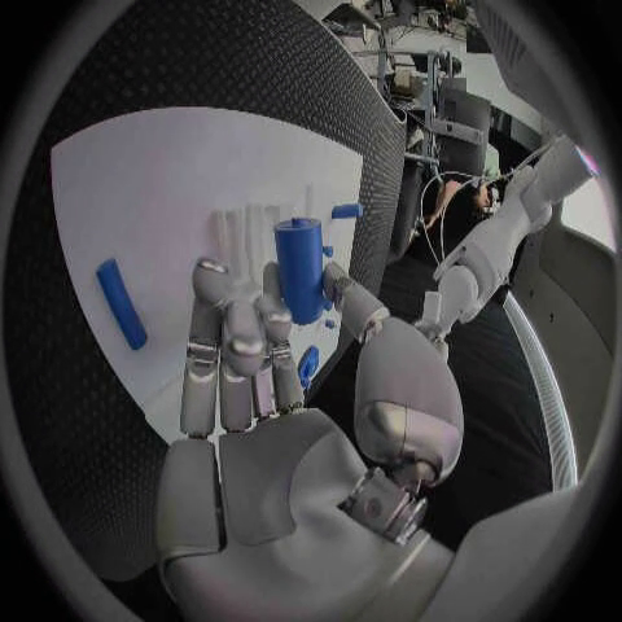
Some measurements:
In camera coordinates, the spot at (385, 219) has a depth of 0.49 m.
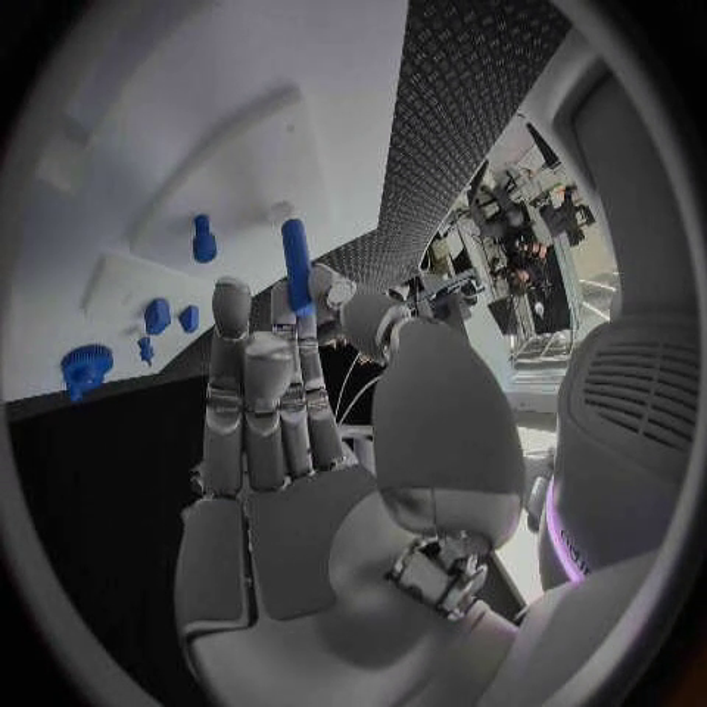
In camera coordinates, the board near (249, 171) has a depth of 0.08 m.
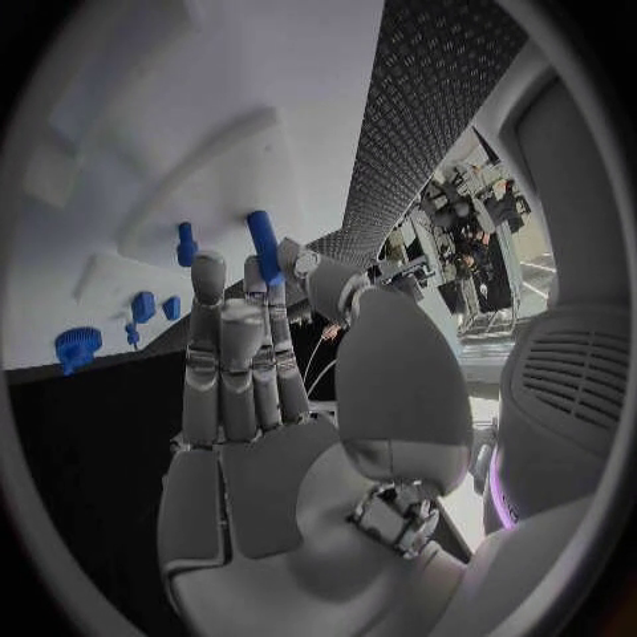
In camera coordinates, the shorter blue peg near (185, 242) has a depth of 0.08 m.
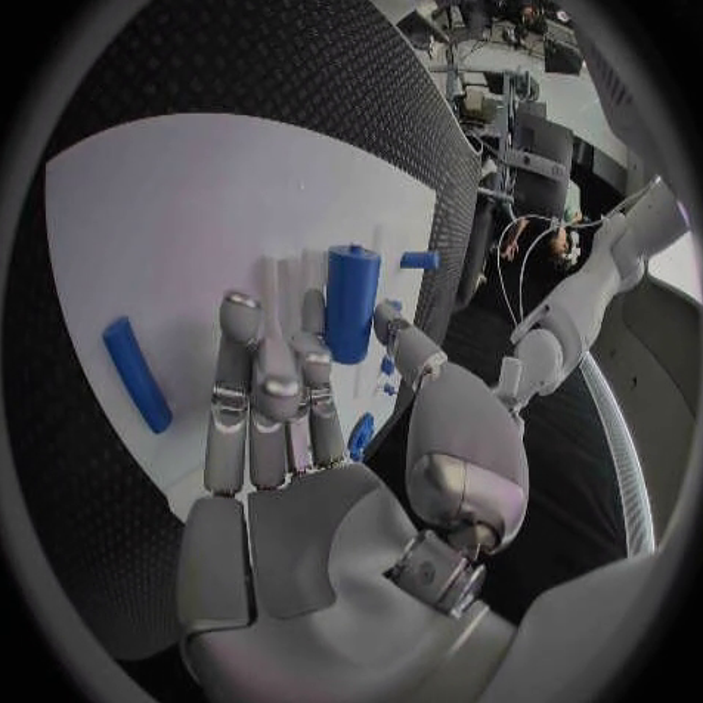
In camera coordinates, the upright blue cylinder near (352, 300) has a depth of 0.12 m.
